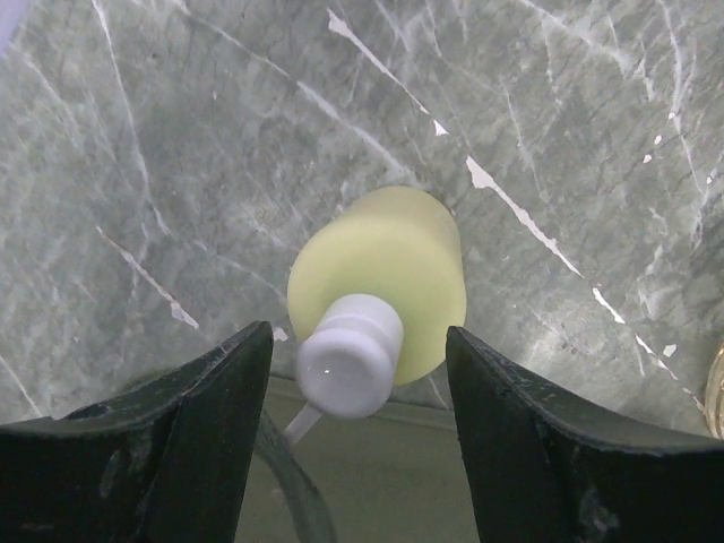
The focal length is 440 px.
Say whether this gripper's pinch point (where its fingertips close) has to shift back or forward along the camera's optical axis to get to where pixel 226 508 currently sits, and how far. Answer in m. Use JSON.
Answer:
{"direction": "back", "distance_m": 0.044}

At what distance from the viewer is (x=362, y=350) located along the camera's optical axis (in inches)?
5.07

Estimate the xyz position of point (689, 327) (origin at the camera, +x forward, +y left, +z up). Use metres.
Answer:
(0.271, -0.203, -0.033)

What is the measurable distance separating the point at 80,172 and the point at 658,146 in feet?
1.232

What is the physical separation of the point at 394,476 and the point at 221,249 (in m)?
0.193

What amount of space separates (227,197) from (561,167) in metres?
0.213

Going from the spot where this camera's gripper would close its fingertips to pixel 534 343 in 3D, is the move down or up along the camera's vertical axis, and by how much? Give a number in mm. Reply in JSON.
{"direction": "down", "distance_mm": 27}

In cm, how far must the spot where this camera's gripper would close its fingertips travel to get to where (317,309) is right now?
3.3

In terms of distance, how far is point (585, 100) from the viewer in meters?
0.244

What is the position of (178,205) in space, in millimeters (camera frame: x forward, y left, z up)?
(311, 129, 49)

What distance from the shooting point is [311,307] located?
17.7cm

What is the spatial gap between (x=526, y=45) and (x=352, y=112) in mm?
104

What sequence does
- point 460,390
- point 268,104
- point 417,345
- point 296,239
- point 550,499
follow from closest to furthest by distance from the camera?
point 550,499 < point 460,390 < point 417,345 < point 268,104 < point 296,239

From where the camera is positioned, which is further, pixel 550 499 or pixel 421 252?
pixel 421 252

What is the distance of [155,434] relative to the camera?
68 mm

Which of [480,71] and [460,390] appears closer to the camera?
[460,390]

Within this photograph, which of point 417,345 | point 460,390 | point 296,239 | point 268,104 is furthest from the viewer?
point 296,239

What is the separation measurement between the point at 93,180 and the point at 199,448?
0.981 ft

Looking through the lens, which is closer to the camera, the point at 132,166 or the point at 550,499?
the point at 550,499

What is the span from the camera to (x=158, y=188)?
30.9 centimetres

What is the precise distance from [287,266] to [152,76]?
0.152 metres

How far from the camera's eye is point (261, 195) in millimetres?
297

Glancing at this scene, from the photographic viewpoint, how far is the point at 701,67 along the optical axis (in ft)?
0.753

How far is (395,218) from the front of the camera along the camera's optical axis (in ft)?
0.584

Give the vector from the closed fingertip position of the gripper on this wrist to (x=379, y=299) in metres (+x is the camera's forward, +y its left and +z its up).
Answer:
(0.011, -0.005, 0.010)

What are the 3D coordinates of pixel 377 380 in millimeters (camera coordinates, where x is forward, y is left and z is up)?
(129, -5, -31)

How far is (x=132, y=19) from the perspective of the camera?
0.276 m
